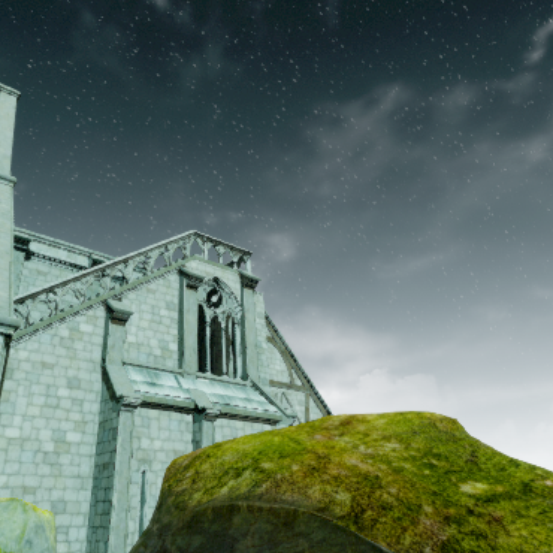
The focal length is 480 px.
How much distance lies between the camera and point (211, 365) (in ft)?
73.4

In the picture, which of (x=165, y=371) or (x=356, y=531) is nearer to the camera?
(x=356, y=531)

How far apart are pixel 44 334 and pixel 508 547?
1475 centimetres

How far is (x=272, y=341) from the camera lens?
88.5ft

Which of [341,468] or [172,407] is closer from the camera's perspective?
[341,468]

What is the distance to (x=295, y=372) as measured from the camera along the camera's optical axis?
27.3 metres

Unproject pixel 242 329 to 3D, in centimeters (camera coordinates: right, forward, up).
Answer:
(-159, 2097, -234)

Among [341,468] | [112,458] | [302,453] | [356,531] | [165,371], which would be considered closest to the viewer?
[356,531]

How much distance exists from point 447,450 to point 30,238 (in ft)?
56.3

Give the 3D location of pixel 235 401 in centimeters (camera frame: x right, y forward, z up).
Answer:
(-166, 1812, -473)

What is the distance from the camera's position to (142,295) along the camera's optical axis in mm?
18202

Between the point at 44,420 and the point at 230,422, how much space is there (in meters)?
6.66

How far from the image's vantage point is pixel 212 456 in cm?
529

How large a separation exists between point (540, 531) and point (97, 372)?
48.1ft

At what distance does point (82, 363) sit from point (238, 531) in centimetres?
1312

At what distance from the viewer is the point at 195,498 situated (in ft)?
14.7

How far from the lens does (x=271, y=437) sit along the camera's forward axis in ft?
17.9

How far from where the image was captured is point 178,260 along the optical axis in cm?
2020

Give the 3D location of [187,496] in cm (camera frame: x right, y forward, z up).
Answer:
(-88, 456, -212)

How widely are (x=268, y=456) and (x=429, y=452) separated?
61.4 inches

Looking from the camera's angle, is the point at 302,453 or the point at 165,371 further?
the point at 165,371

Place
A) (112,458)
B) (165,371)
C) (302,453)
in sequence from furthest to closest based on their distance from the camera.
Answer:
(165,371), (112,458), (302,453)

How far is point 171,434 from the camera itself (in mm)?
15748
